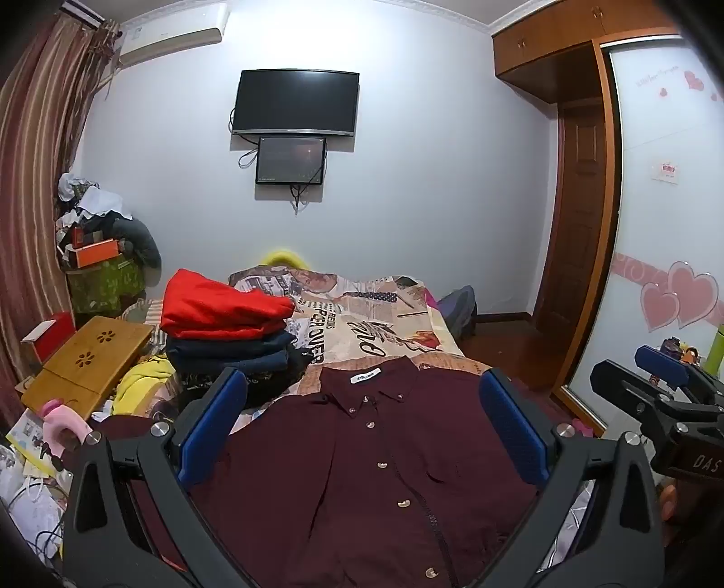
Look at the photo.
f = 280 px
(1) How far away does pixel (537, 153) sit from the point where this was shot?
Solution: The depth is 6 feet.
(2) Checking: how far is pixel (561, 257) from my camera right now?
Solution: It's about 6 feet away.
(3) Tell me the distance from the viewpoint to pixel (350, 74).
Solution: 4 feet from the camera.
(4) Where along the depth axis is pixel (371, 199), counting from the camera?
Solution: 6 feet.
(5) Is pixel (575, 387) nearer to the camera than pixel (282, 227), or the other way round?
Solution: Pixel (575, 387), it seems.
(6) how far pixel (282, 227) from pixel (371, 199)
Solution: approx 2 feet
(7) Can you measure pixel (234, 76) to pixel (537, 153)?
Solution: My estimate is 8 feet.
